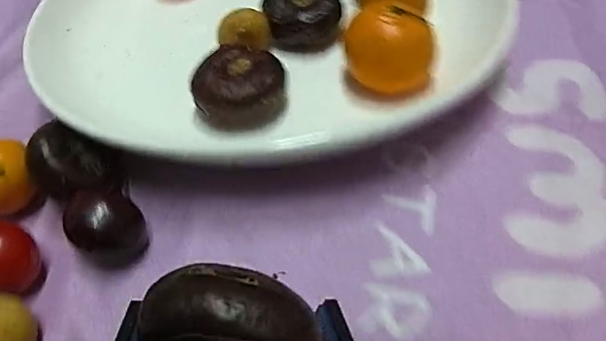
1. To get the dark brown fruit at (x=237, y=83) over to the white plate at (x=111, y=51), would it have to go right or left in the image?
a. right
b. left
b.
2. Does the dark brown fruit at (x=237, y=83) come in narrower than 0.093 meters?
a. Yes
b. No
a.
